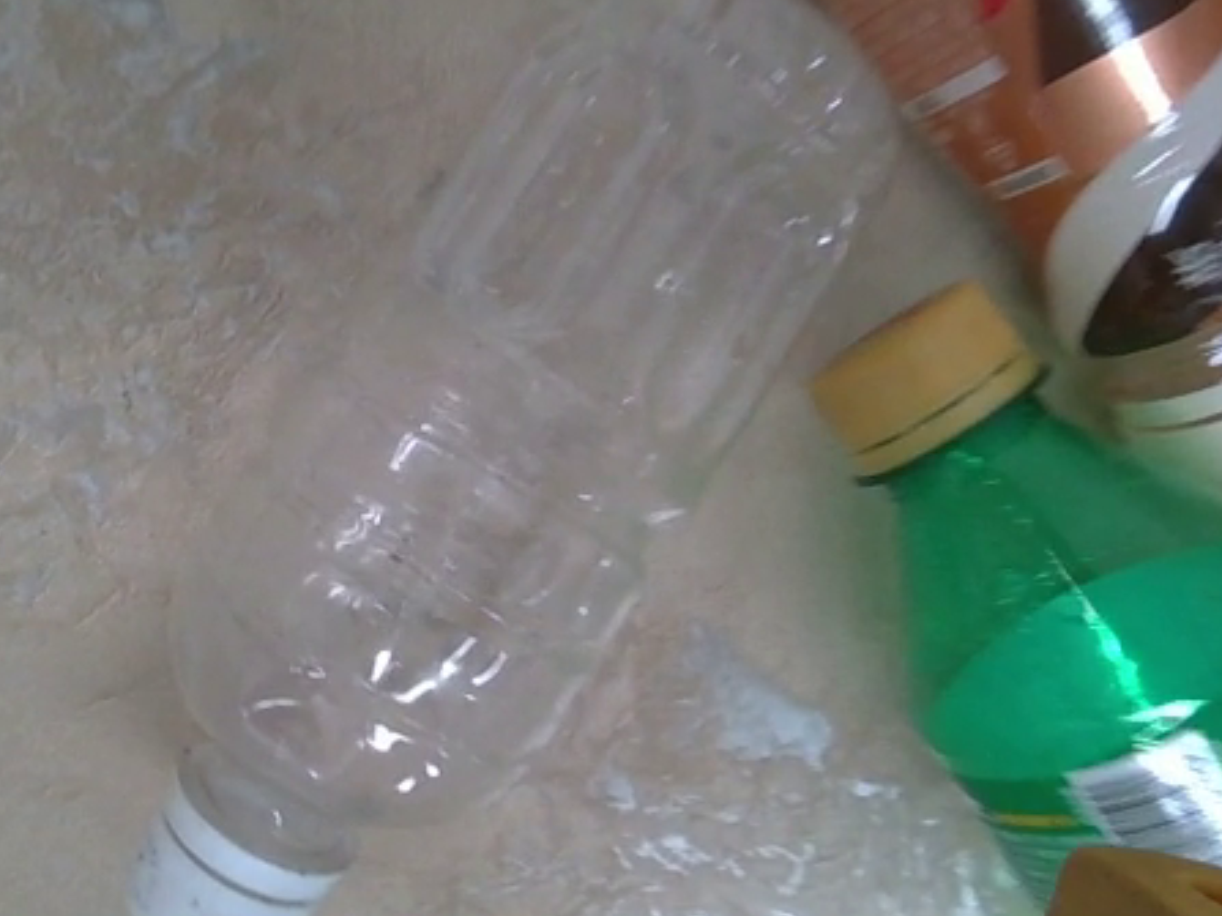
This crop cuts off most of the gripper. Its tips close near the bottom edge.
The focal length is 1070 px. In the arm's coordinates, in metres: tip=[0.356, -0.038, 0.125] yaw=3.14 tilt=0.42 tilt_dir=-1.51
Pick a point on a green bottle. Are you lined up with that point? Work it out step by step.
Green bottle: pixel (1138, 671)
Spot straight below the gripper: (517, 749)
Error right in the image ≈ 0.083 m
Error up in the image ≈ 0.011 m
Image right, in the arm's axes = (cos(yaw), sin(yaw)) = (cos(3.14), sin(3.14)) = (-1.000, 0.002)
Image up, in the arm's axes = (-sin(yaw), cos(yaw)) = (-0.002, -1.000)
Move = error right · image right + error up · image up = 0.083 · (-1.000, 0.002) + 0.011 · (-0.002, -1.000) = (-0.083, -0.011) m
Target = tip + move = (0.356, -0.038) + (-0.083, -0.011) = (0.273, -0.049) m
Length of the move = √((-0.083)² + (-0.011)²) = 0.084 m
Lined up (within 0.02 m)? 0.084 ≥ 0.02, so no
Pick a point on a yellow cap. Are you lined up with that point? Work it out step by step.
Yellow cap: pixel (949, 362)
Spot straight below the gripper: (517, 749)
Error right in the image ≈ 0.061 m
Error up in the image ≈ 0.054 m
Image right, in the arm's axes = (cos(yaw), sin(yaw)) = (cos(3.14), sin(3.14)) = (-1.000, 0.002)
Image up, in the arm's axes = (-sin(yaw), cos(yaw)) = (-0.002, -1.000)
Move = error right · image right + error up · image up = 0.061 · (-1.000, 0.002) + 0.054 · (-0.002, -1.000) = (-0.061, -0.054) m
Target = tip + move = (0.356, -0.038) + (-0.061, -0.054) = (0.295, -0.092) m
Length of the move = √((-0.061)² + (-0.054)²) = 0.081 m
Lined up (within 0.02 m)? 0.081 ≥ 0.02, so no
